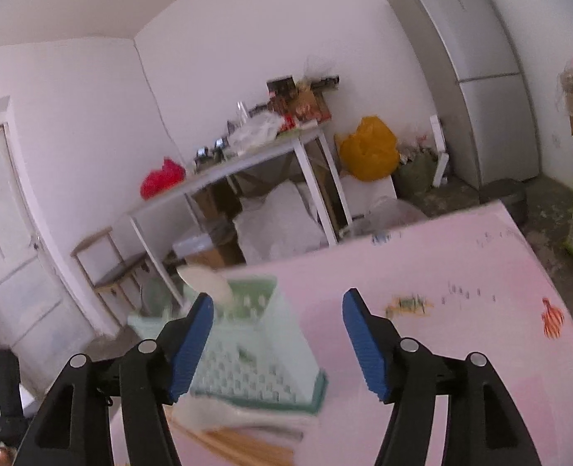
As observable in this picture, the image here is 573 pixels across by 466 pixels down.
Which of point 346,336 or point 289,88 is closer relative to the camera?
point 346,336

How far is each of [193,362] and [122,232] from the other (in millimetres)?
2083

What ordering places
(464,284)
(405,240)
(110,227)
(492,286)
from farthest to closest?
(110,227), (405,240), (464,284), (492,286)

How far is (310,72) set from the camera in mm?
1607

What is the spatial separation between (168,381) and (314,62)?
78.19 inches

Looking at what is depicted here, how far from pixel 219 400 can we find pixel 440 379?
28.6 cm

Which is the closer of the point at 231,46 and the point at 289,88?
the point at 289,88

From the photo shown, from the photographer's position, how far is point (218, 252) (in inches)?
56.26

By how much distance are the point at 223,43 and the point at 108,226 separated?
1.883 m

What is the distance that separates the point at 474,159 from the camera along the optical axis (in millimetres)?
1275

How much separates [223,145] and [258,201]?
0.437m

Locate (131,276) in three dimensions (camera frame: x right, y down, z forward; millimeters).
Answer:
(-1205, 343, 1708)

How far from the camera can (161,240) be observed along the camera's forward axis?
2.078 m

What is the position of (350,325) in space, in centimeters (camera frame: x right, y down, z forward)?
(2.7, 3.9, 10.1)

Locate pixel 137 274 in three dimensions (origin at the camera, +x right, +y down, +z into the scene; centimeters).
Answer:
(-118.4, 33.2, 177.9)

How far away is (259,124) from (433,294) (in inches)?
36.16

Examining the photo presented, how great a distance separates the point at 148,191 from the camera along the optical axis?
126.4 cm

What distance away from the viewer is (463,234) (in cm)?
36.5

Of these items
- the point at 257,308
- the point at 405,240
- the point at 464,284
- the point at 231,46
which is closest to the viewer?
the point at 257,308

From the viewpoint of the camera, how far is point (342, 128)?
1.907 m

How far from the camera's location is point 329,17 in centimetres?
151.3

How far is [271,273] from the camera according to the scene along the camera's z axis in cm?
51.8

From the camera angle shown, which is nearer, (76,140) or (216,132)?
(76,140)
